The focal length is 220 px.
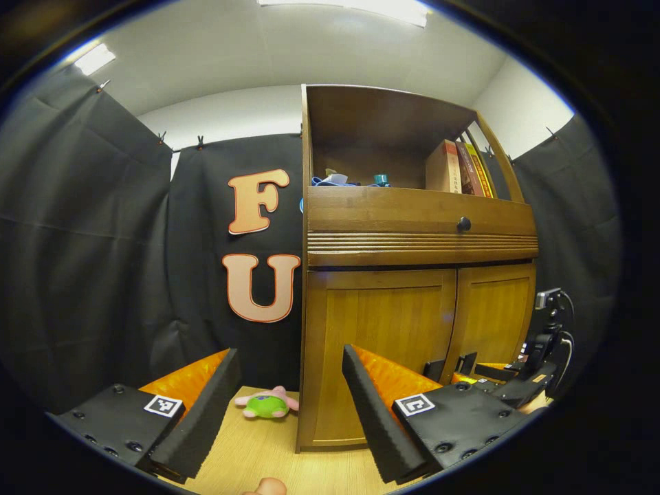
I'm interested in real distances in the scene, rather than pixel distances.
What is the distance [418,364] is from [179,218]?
105.4 cm

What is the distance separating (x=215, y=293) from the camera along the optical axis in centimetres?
82.0

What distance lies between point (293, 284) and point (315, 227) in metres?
0.524

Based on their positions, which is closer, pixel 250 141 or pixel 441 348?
pixel 441 348

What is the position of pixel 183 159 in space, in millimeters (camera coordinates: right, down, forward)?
(-770, -566, 916)

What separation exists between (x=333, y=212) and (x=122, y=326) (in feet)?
2.647

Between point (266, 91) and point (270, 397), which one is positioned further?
point (266, 91)

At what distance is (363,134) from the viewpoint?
2.394 feet

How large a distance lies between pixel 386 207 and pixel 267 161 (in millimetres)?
782

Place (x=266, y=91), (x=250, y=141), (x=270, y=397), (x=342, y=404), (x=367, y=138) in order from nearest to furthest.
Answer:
(x=342, y=404), (x=270, y=397), (x=367, y=138), (x=250, y=141), (x=266, y=91)

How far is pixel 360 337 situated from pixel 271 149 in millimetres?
998

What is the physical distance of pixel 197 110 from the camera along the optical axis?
5.234 ft

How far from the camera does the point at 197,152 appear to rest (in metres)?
0.953

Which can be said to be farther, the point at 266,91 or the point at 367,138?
the point at 266,91

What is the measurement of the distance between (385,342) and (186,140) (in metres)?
1.474

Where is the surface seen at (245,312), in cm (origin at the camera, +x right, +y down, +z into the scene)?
(-32.9, 29.8, 79.6)

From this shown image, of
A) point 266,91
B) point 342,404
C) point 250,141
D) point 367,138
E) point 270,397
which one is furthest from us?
point 266,91

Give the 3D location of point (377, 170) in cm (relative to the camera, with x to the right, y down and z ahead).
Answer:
(19.5, -33.6, 79.4)

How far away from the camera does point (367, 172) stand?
2.600 feet

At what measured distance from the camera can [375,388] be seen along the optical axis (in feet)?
0.299

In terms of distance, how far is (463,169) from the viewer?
0.550 meters

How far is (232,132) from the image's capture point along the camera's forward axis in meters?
1.029

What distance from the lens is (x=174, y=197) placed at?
83.1 cm
